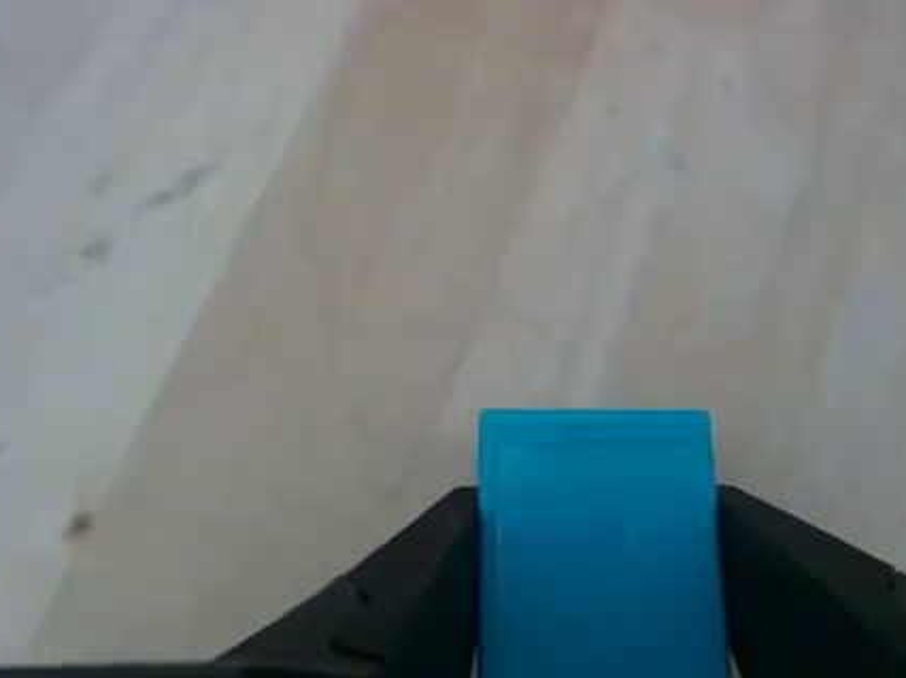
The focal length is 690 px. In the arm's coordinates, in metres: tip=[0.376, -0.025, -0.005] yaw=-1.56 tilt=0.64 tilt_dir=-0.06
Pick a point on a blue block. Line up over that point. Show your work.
Blue block: at (602, 655)
Spot straight below the gripper: (590, 510)
Error right in the picture ≈ -0.001 m
Error up in the picture ≈ -0.021 m
Picture right, in the arm's axes = (cos(yaw), sin(yaw)) = (cos(-1.56), sin(-1.56)) = (0.011, -1.000)
Picture up, in the arm's axes = (-sin(yaw), cos(yaw)) = (1.000, 0.011)
Move = error right × picture right + error up × picture up = -0.001 × (0.011, -1.000) + (-0.021) × (1.000, 0.011) = (-0.021, 0.001) m
Goal = tip + move = (0.376, -0.025) + (-0.021, 0.001) = (0.355, -0.024) m
Distance to move = √((-0.021)² + 0.001²) = 0.021 m
Lined up already (within 0.02 m)? 0.021 ≥ 0.02, so no
